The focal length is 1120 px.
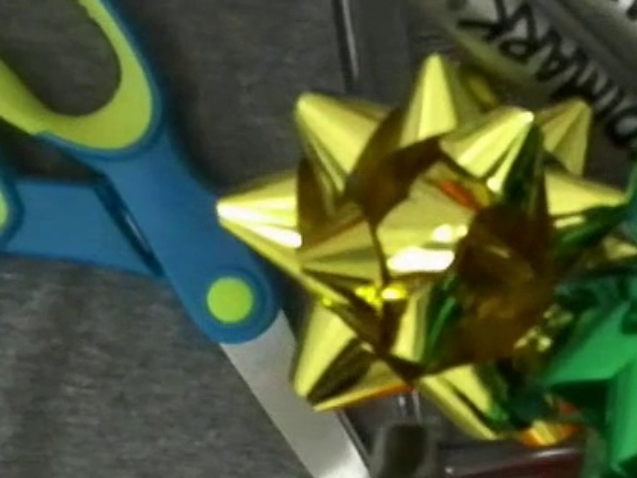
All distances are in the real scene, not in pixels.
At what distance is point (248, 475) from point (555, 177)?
0.12 meters

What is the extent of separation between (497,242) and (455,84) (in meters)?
0.03

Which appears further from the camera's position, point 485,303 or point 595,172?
point 595,172

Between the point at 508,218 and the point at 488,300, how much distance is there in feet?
0.04

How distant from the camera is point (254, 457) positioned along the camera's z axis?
264 mm

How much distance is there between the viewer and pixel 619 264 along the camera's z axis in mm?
159

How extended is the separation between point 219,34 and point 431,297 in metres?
0.11

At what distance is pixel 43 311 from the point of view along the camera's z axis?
0.868ft

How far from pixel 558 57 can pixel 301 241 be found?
0.185ft

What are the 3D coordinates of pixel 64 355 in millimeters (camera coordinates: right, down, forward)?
(-56, 27, 265)

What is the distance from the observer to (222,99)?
0.836ft

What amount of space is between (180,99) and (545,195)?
108mm

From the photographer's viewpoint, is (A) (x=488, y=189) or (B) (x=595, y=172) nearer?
(A) (x=488, y=189)

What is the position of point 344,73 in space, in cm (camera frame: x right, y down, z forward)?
(0.6, -3.6, 25.2)

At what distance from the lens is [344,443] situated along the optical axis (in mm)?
256

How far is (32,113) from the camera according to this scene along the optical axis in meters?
0.25

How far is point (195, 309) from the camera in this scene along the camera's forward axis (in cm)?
25.2

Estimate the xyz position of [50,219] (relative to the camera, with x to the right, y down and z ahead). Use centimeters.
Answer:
(-5.5, -0.3, 25.2)

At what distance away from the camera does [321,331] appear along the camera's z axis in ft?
0.56

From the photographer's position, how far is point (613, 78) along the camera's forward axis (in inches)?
7.71
